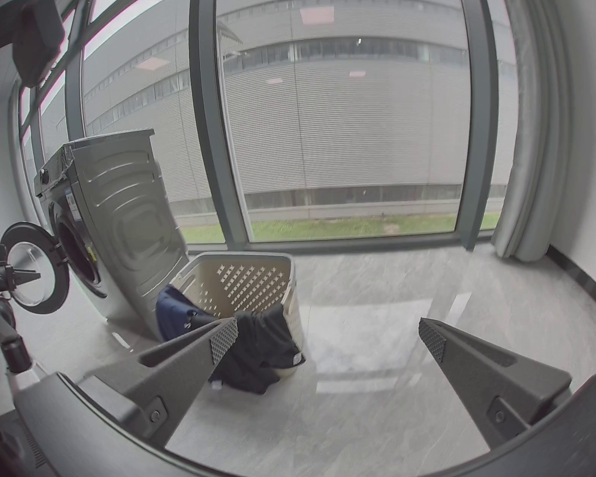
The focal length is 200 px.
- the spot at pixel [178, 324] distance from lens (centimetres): 46
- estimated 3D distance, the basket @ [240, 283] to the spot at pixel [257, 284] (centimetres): 7
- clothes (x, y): [255, 348]
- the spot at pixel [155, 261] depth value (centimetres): 74
